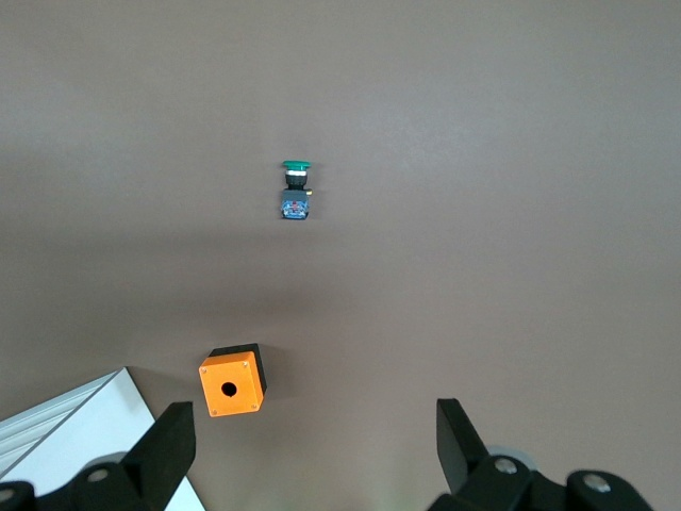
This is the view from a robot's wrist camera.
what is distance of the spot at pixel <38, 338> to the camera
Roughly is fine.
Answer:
0.63 m
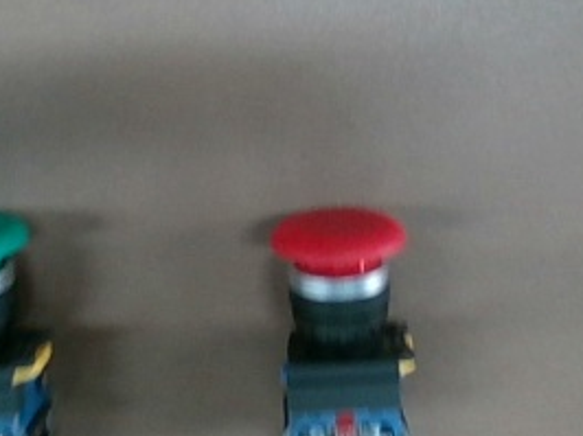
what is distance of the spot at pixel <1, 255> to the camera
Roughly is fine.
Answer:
0.25 m
